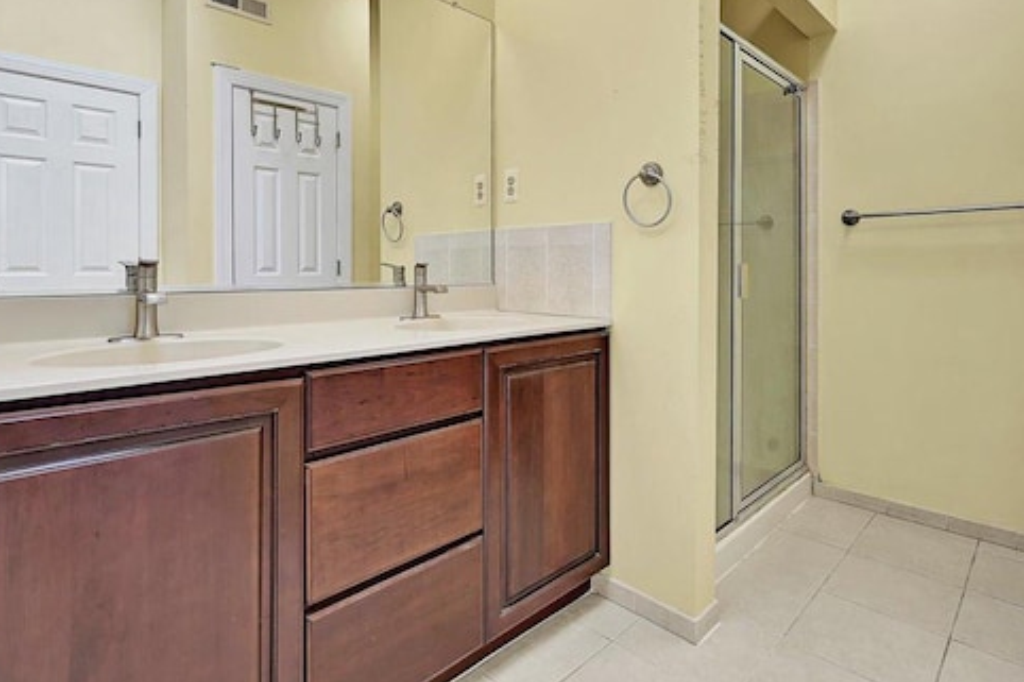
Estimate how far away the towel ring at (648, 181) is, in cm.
161.5
